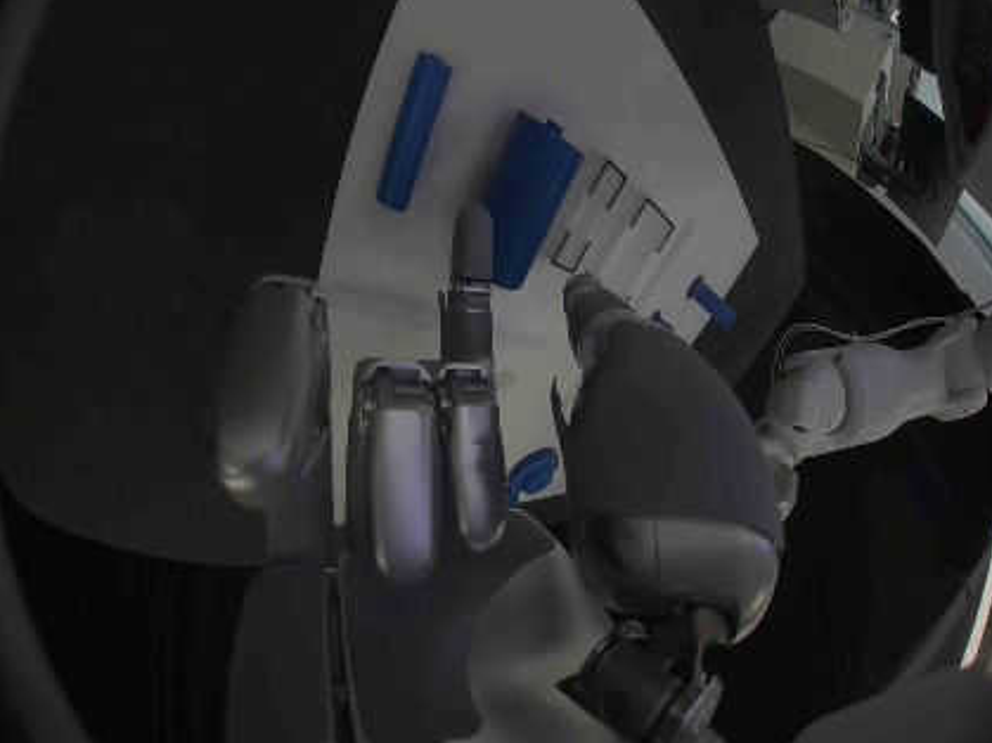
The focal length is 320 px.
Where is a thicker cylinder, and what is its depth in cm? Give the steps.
Position in the image: (533, 188)
Edge pixels: (486, 185), (552, 216)
Apparent size = √((552 - 486)² + (216 - 185)²) = 73 px
Real size ≈ 3.1 cm
Distance = focal length · real size / apparent size = 320 · 3.1 / 73 = 13.6 cm
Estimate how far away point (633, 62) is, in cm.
13.8
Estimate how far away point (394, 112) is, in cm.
11.5
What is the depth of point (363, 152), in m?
0.119
